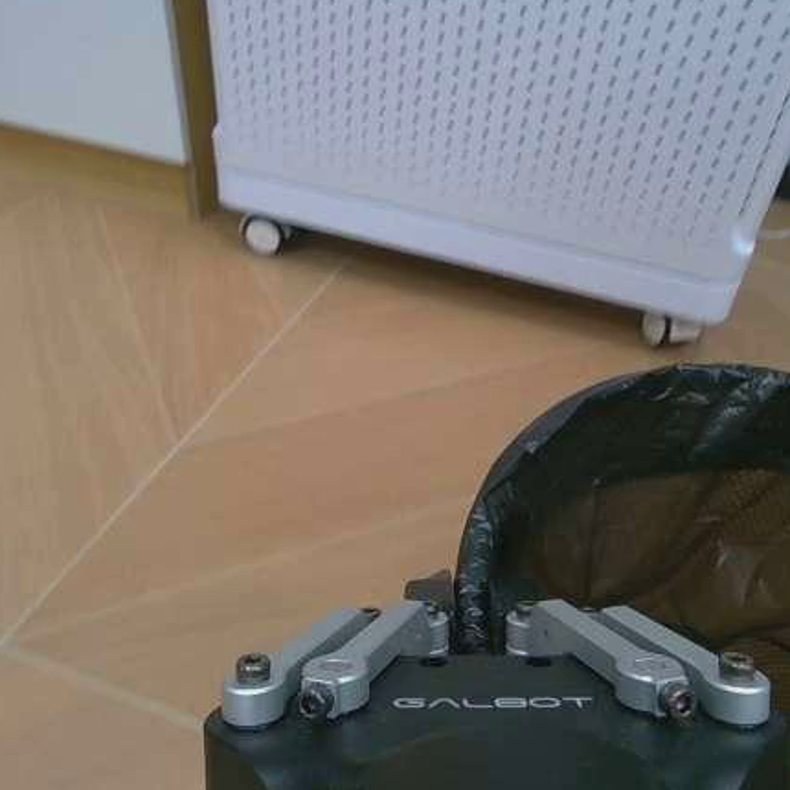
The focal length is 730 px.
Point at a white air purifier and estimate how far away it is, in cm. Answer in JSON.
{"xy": [579, 133], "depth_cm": 64.3}
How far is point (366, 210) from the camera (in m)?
0.758
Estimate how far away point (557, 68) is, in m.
0.616
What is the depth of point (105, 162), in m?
0.927
